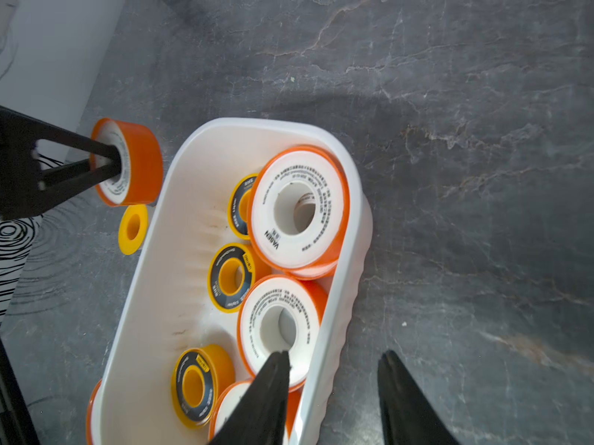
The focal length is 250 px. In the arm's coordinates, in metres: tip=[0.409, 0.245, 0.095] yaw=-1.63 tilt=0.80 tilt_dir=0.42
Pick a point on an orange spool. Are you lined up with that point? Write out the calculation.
Orange spool: at (278, 327)
Going straight down, the gripper lands at: (386, 329)
Gap right in the picture ≈ -0.076 m
Gap up in the picture ≈ -0.003 m
Picture right, in the arm's axes = (cos(yaw), sin(yaw)) = (cos(-1.63), sin(-1.63)) = (-0.059, -0.998)
Picture up, in the arm's axes = (-sin(yaw), cos(yaw)) = (0.998, -0.059)
Move = gap right × picture right + gap up × picture up = -0.076 × (-0.059, -0.998) + (-0.003) × (0.998, -0.059) = (0.001, 0.076) m
Goal = tip + move = (0.409, 0.245) + (0.001, 0.076) = (0.410, 0.321) m
Distance to move = √(0.001² + 0.076²) = 0.076 m
Lined up (within 0.02 m)? 0.076 ≥ 0.02, so no
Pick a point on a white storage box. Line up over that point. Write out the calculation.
White storage box: at (176, 250)
Going straight down, the gripper lands at: (386, 329)
Gap right in the picture ≈ -0.160 m
Gap up in the picture ≈ 0.050 m
Picture right, in the arm's axes = (cos(yaw), sin(yaw)) = (cos(-1.63), sin(-1.63)) = (-0.059, -0.998)
Picture up, in the arm's axes = (-sin(yaw), cos(yaw)) = (0.998, -0.059)
Move = gap right × picture right + gap up × picture up = -0.160 × (-0.059, -0.998) + 0.050 × (0.998, -0.059) = (0.059, 0.157) m
Goal = tip + move = (0.409, 0.245) + (0.059, 0.157) = (0.468, 0.402) m
Distance to move = √(0.059² + 0.157²) = 0.168 m
Lined up already (within 0.02 m)? 0.168 ≥ 0.02, so no
